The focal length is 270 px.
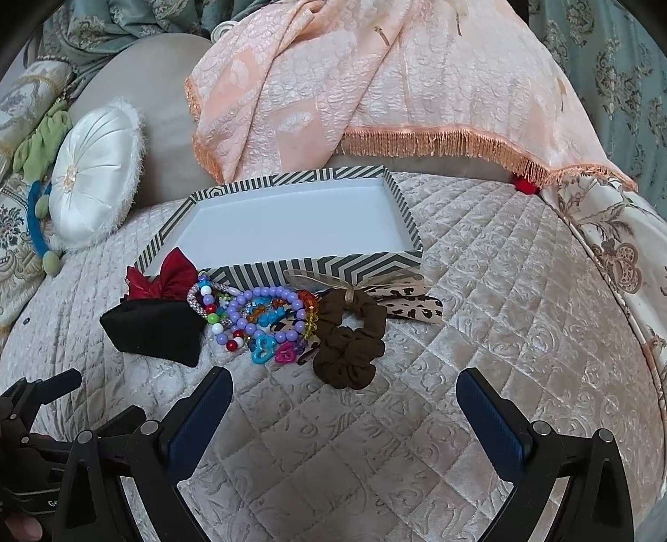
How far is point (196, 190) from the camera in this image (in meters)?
0.566

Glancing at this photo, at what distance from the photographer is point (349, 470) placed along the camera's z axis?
0.124 m

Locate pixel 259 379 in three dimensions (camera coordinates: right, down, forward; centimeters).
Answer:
(-5.5, 7.9, 18.0)

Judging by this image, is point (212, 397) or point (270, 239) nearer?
point (212, 397)

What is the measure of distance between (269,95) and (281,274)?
0.387 metres

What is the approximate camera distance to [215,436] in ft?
0.473

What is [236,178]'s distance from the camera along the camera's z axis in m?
0.506

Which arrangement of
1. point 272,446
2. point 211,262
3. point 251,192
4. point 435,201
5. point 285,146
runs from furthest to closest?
point 285,146
point 251,192
point 435,201
point 211,262
point 272,446

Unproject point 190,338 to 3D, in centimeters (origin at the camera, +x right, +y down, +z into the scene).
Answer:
(-12.0, 5.4, 19.6)

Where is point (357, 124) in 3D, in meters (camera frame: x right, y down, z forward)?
(0.040, -0.255, 0.416)

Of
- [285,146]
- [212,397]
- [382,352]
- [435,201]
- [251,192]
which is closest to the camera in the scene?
[212,397]

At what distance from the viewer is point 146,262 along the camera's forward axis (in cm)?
28.8

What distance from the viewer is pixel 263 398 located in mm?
166

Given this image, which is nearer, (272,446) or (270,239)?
(272,446)

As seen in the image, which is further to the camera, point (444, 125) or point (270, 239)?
point (444, 125)

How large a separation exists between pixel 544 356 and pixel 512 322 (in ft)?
0.142

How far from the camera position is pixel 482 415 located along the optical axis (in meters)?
0.075

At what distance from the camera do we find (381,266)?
23.4 centimetres

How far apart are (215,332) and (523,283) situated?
29.2 centimetres

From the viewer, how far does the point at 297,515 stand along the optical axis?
0.338ft

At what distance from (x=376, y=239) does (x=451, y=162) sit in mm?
296

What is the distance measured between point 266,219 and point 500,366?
0.327m

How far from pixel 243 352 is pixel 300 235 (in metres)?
0.166
